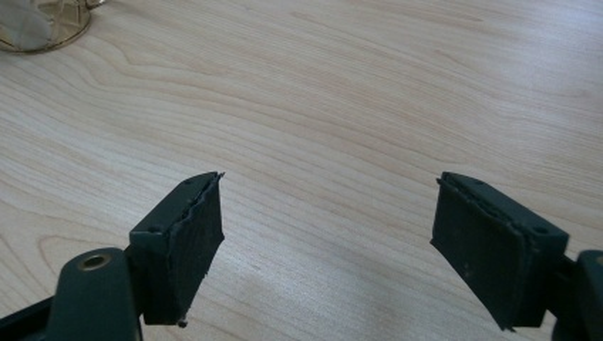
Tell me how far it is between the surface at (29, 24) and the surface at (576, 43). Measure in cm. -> 38.5 cm
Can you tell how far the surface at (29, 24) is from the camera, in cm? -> 20.3 cm
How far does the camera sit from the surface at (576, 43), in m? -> 0.227 m
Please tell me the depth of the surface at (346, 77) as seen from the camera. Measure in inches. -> 8.0 in
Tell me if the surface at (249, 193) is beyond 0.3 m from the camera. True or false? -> false
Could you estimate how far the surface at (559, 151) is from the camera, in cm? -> 17.1 cm
